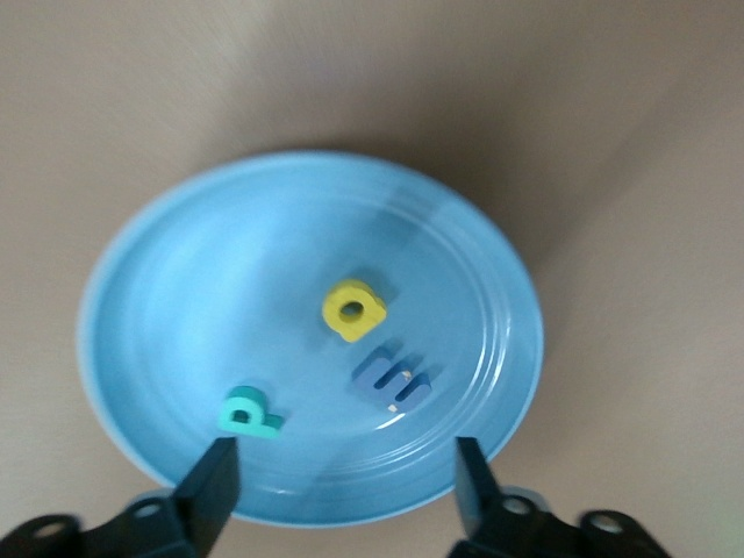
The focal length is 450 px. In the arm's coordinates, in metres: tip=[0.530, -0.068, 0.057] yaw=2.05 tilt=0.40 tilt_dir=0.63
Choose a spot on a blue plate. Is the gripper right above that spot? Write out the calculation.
Blue plate: at (128, 303)
Where the gripper would land: (345, 357)
Offset right in the picture ~ -0.089 m
Offset up in the picture ~ 0.039 m
Picture right, in the arm's axes = (cos(yaw), sin(yaw)) = (cos(2.05), sin(2.05)) = (-0.461, 0.887)
Picture up, in the arm's axes = (-sin(yaw), cos(yaw)) = (-0.887, -0.461)
Move = offset right * picture right + offset up * picture up = -0.089 * (-0.461, 0.887) + 0.039 * (-0.887, -0.461) = (0.006, -0.097) m
Target = tip + move = (0.530, -0.068) + (0.006, -0.097) = (0.536, -0.165) m
Length of the move = sqrt(0.006**2 + (-0.097)**2) = 0.097 m
Lined up (within 0.02 m)? 0.097 >= 0.02, so no
